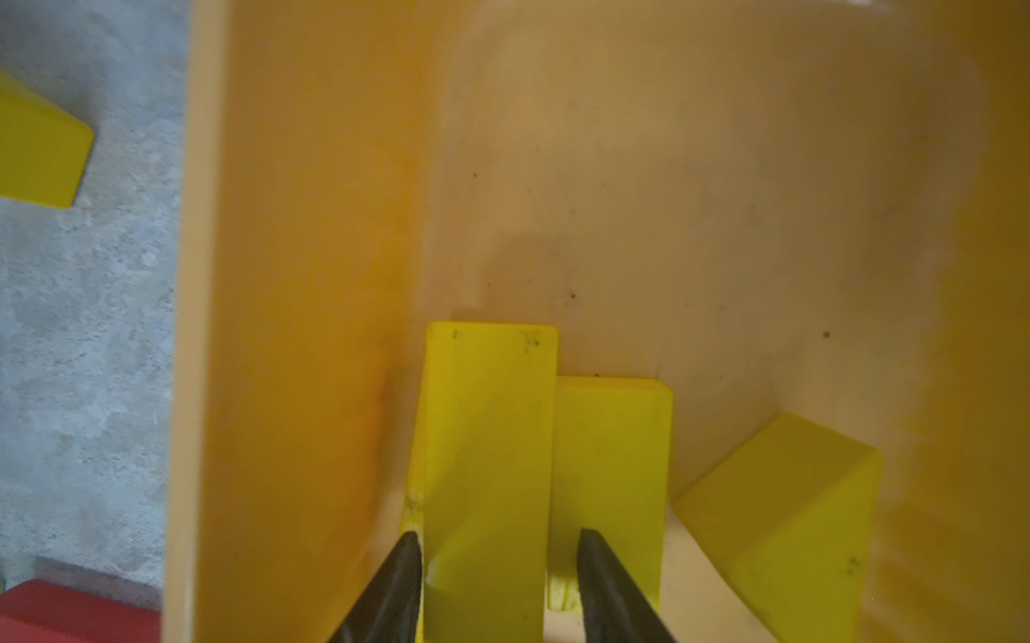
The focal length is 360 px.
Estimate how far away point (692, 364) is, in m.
0.105
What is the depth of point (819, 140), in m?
0.095
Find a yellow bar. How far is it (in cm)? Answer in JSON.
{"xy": [491, 365], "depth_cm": 8.0}
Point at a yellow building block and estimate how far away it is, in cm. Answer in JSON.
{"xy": [778, 514], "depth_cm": 8.3}
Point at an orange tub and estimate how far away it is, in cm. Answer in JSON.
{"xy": [727, 186], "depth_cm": 9.9}
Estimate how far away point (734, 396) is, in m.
0.105
